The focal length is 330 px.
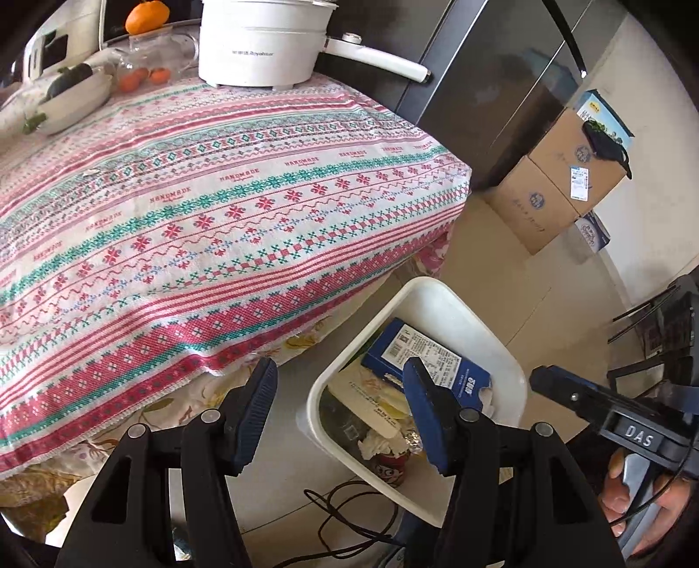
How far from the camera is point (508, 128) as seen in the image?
659 mm

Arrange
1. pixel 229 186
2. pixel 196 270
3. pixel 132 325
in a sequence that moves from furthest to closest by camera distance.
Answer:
pixel 229 186
pixel 196 270
pixel 132 325

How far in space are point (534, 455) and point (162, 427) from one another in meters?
0.244

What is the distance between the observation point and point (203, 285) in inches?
6.91

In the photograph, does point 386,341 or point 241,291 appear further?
point 386,341

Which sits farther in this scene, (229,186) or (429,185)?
(429,185)

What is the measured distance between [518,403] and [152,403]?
0.401 metres

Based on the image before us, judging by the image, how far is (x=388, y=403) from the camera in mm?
295

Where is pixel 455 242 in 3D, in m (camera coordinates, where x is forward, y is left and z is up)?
(0.773, -0.351, 0.161)

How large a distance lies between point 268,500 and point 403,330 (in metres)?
0.366

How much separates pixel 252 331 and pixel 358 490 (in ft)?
1.326

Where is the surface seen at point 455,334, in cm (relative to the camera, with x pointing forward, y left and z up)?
(34.5, -15.5, -5.4)

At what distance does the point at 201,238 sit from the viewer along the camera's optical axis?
19.5cm

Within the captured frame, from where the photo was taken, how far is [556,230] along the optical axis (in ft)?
2.776

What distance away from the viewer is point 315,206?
0.246 m

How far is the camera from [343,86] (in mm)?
425

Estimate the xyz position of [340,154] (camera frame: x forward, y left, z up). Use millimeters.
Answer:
(299, 2, 169)

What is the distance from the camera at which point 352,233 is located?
0.240 metres

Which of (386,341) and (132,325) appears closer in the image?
(132,325)

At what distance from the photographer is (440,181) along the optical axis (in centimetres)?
32.0

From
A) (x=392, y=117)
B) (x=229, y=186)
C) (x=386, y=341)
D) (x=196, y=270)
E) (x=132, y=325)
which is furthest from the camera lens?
(x=392, y=117)

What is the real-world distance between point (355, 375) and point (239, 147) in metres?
0.295

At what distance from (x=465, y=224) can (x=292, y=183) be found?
2.526 ft
